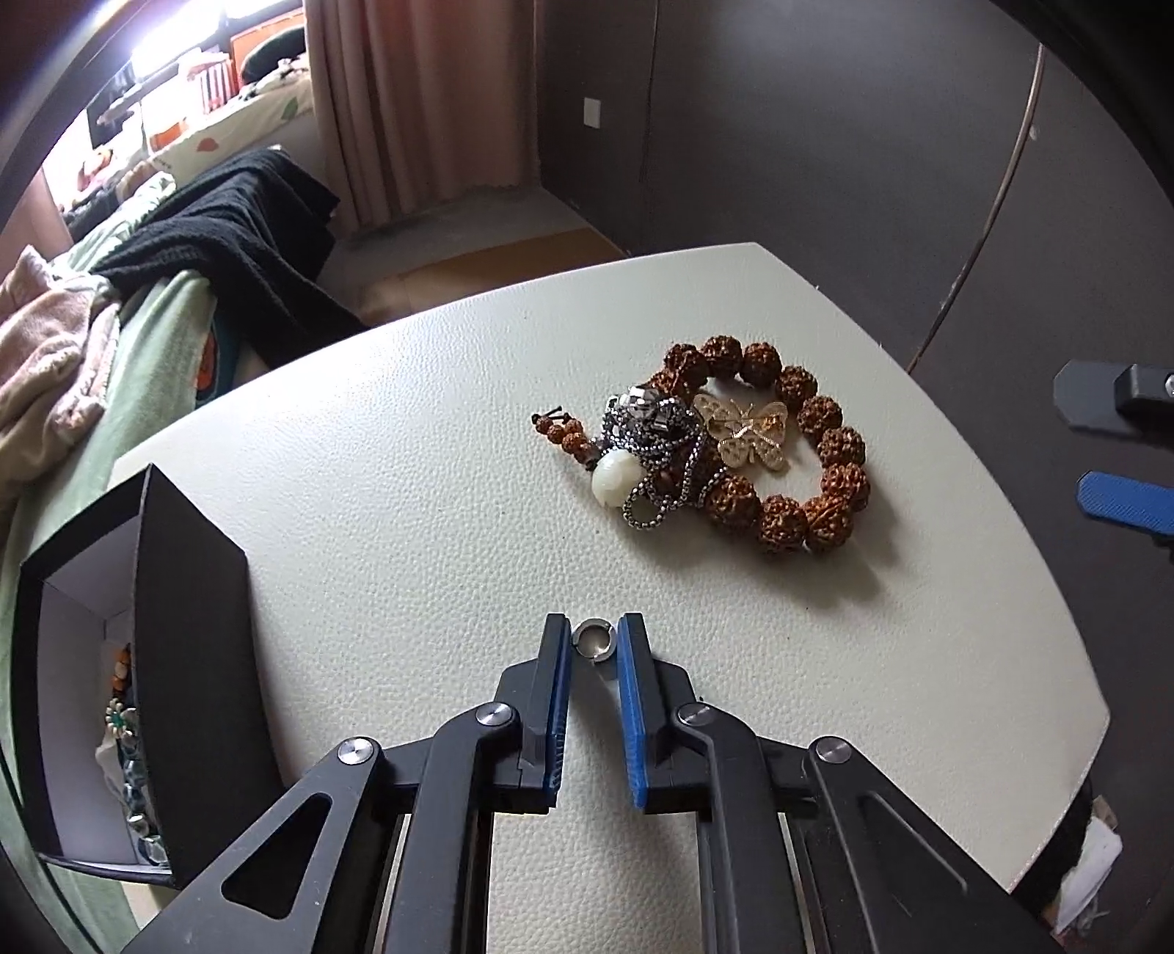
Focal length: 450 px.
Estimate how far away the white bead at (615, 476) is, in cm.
14.2
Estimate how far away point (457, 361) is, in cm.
18.3
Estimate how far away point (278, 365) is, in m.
0.519
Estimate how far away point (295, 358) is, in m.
0.539
